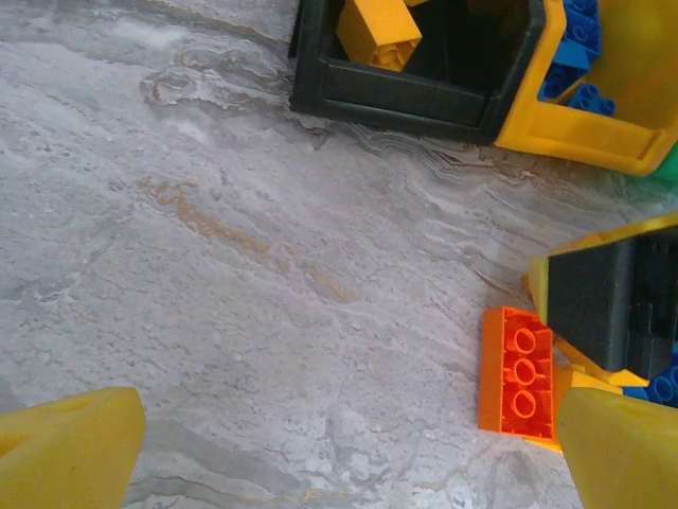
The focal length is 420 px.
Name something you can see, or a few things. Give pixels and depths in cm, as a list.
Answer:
- red-orange brick (518,371): 21.9 cm

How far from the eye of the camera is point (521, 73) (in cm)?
21.9

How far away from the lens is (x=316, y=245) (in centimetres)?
22.4

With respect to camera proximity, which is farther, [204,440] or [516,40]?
[516,40]

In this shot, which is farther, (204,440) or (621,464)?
(204,440)

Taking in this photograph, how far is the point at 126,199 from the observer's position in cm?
20.3

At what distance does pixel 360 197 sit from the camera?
0.786ft

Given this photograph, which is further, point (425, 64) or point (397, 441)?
point (425, 64)

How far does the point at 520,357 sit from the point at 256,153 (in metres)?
0.18

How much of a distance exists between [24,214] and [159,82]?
0.10 meters

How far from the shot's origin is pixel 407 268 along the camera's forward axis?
23.5 cm

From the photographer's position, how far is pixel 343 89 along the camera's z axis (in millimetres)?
212

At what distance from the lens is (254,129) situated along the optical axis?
233 millimetres

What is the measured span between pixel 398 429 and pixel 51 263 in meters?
0.18

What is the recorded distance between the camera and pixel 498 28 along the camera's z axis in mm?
232

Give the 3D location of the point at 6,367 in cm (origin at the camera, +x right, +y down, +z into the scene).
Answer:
(-14.0, 4.7, 17.1)

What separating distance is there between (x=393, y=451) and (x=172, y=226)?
156mm

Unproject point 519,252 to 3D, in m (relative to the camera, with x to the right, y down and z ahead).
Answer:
(0.110, -0.001, 0.260)
